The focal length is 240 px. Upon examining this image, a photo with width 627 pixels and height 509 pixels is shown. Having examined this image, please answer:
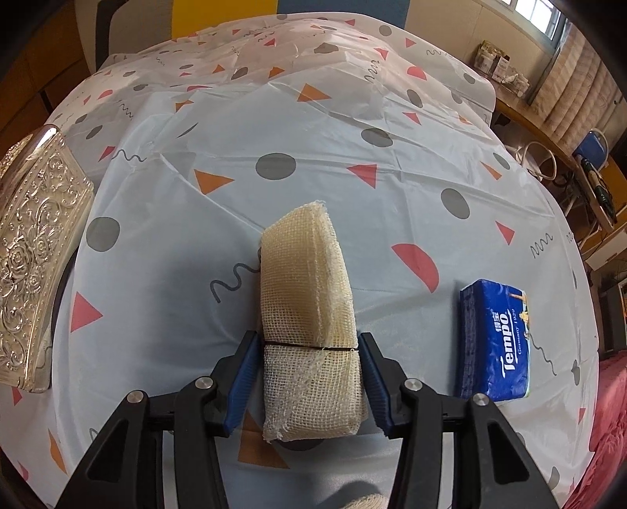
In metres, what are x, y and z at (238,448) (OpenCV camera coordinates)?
(-0.035, 0.088, 0.094)

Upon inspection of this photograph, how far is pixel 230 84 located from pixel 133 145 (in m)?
0.165

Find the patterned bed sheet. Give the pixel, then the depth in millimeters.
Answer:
[353,176], 171 millimeters

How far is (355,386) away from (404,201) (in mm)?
137

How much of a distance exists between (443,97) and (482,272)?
1.018ft

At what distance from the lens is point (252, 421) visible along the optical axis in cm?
10.1

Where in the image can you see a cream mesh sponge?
(306, 274)

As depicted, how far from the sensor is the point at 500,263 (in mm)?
152

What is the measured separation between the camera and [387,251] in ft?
0.482

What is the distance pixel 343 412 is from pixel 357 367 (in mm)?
20

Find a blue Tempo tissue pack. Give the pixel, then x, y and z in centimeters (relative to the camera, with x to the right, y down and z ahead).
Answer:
(496, 341), at (10.4, 3.7, 9.9)

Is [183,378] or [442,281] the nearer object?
[183,378]

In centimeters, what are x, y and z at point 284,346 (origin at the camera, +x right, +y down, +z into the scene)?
(-1.0, 3.1, 10.0)

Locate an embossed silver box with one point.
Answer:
[35,255]

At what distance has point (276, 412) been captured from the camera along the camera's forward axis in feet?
0.279

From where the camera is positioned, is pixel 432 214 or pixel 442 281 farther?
pixel 432 214

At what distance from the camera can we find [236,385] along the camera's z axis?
0.075m

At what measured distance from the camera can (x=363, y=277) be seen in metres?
0.138

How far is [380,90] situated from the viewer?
0.684ft

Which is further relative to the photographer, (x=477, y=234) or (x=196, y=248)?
(x=477, y=234)

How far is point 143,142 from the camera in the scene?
0.564ft
